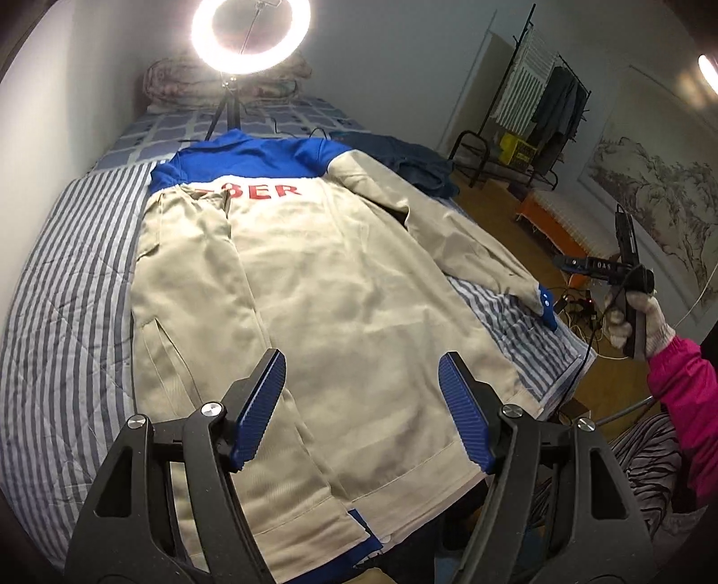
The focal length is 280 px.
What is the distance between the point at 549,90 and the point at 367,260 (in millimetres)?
2511

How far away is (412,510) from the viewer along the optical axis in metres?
0.184

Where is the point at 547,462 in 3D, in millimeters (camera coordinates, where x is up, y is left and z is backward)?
(-59, -63, -62)

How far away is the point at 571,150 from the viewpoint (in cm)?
232.8

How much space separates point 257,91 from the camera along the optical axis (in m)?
0.916

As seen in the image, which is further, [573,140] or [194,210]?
[573,140]

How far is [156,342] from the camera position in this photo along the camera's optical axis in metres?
0.202

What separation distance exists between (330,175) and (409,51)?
168.3 cm

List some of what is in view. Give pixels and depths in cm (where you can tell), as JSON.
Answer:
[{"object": "beige jacket", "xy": [340, 296], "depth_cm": 34.1}, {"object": "striped bed", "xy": [59, 314]}]

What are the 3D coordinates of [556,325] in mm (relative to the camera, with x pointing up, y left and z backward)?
(-75, -365, -416)

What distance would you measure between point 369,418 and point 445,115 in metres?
2.395

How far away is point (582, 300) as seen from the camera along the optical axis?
107.9 cm

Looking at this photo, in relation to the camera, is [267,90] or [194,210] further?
[267,90]

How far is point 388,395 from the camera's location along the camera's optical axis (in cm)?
26.4

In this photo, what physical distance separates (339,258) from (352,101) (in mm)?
1674

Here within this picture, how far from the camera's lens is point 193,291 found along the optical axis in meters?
0.261

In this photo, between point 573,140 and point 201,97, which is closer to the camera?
point 201,97

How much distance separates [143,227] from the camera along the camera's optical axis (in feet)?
0.966
